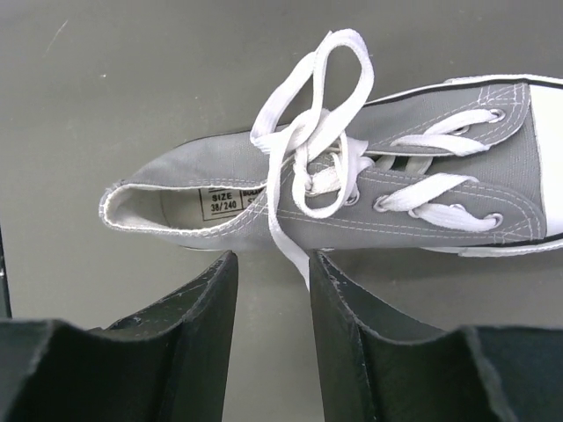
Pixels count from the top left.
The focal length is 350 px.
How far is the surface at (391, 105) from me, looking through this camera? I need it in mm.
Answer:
approx. 177 millimeters
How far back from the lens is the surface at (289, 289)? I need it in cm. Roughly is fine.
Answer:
approx. 21 centimeters
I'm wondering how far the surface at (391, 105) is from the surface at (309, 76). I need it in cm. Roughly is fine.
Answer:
approx. 5 centimeters
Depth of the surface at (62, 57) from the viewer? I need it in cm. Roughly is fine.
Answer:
approx. 25 centimeters
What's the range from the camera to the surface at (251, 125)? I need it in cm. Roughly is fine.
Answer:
approx. 22 centimeters
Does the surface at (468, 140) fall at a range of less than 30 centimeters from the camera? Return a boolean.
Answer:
true
